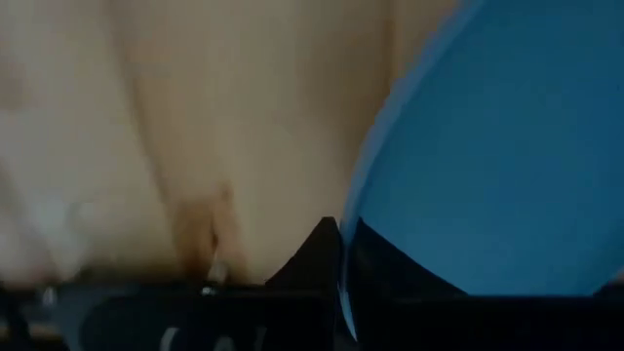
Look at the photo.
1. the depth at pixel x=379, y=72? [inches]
6.0 inches.
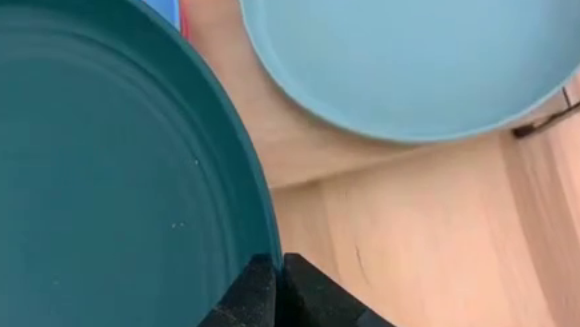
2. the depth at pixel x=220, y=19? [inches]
10.5 inches.
